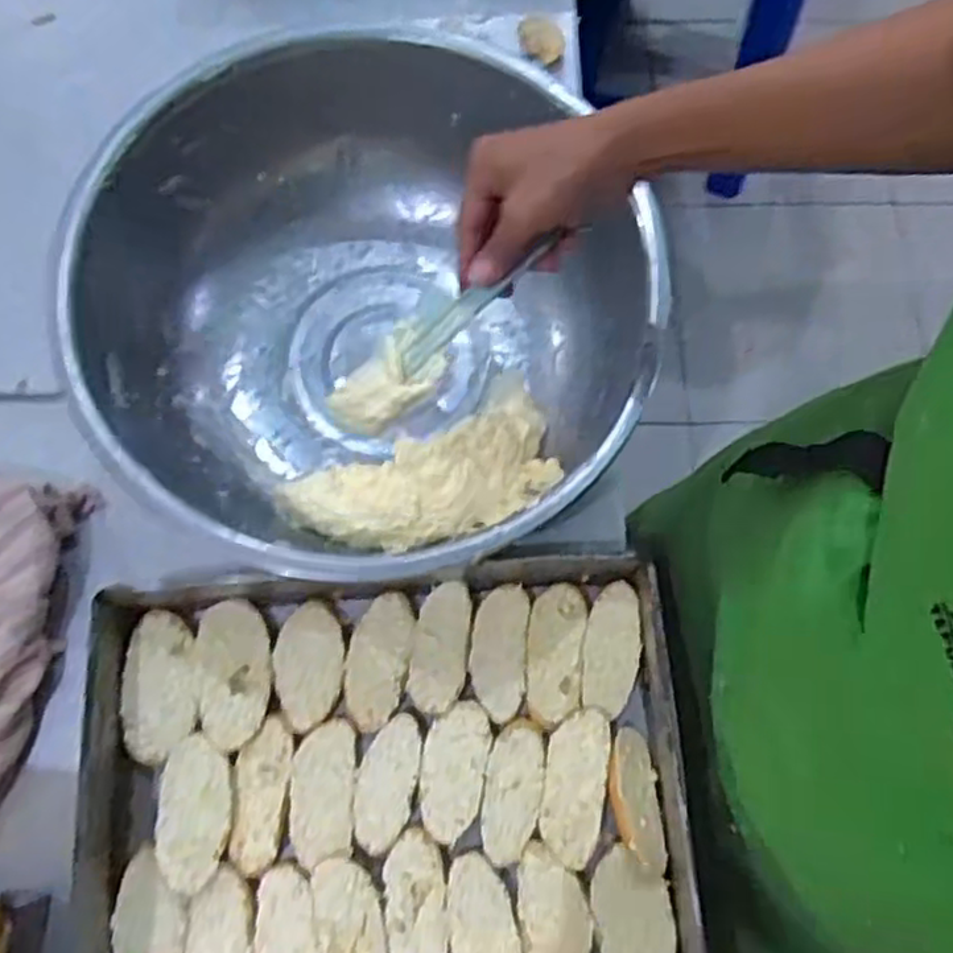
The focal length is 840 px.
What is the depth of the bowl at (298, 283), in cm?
58.3
